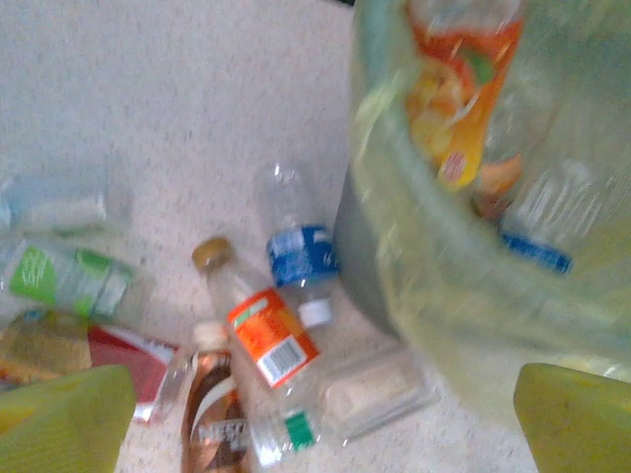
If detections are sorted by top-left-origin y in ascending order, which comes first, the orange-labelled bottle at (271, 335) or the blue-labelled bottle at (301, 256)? The blue-labelled bottle
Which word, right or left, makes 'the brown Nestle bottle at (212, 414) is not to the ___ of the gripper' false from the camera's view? Left
